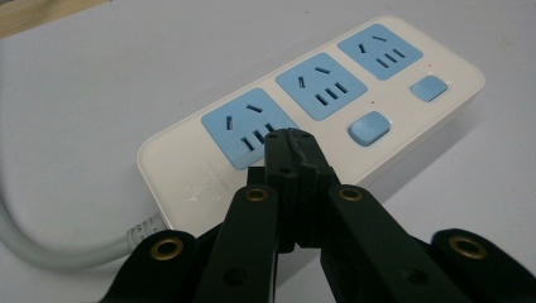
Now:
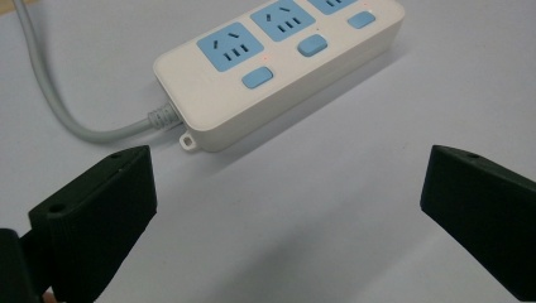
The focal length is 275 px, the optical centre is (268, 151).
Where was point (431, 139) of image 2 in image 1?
out of view
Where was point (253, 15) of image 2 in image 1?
[280, 78]
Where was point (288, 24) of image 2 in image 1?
[331, 93]
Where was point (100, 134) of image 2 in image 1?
[53, 257]
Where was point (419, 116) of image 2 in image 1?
[514, 223]
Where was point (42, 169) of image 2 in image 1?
out of view
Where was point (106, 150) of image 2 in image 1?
[63, 279]
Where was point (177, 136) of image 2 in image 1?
hidden
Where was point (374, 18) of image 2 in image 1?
[446, 86]
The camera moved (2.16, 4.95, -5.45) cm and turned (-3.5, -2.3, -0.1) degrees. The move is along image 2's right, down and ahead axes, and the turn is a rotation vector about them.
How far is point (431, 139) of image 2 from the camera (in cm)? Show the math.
Match in image 1: out of view, so can't triangulate
Depth by eye ≈ 17.2 cm
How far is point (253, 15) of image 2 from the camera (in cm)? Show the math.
Match in image 1: (280, 78)
Lens distortion: small
Corrected for the turn = (280, 78) rotated by (3.5, 2.3, 0.1) degrees = (292, 60)
Disparity in y = 60 − 15 = 45 px
Pixels from centre = 60 − 151 = -91 px
Depth = (focal length × move down − pixels from centre × move ahead) ÷ disparity = (275 × 4.95 − (-91) × (-5.45)) ÷ 45 = (1361.25 − 495.95) ÷ 45 = 865.3 ÷ 45 = 19.2 cm
